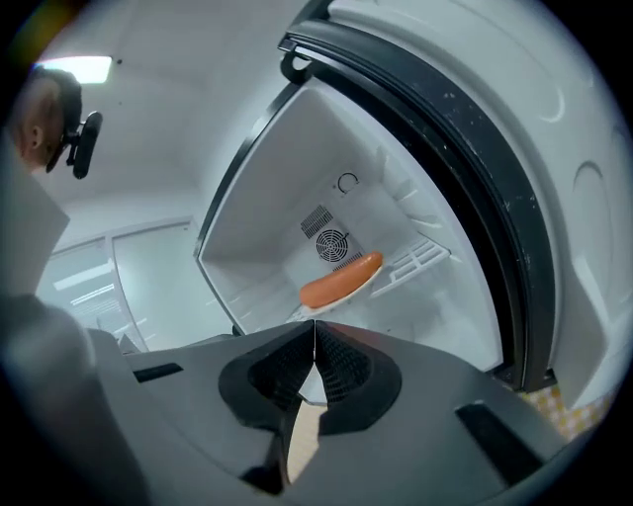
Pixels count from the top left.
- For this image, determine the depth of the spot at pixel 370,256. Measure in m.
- Approximately 0.200 meters.
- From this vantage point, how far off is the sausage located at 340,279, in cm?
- About 21.9 centimeters from the camera.
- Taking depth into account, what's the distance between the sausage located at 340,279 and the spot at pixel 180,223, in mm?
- Best guess: 1938 millimeters.
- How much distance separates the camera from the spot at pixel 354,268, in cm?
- About 20.9 centimeters from the camera.
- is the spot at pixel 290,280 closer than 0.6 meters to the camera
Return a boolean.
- true
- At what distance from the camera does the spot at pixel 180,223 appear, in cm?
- 132.4 centimeters.
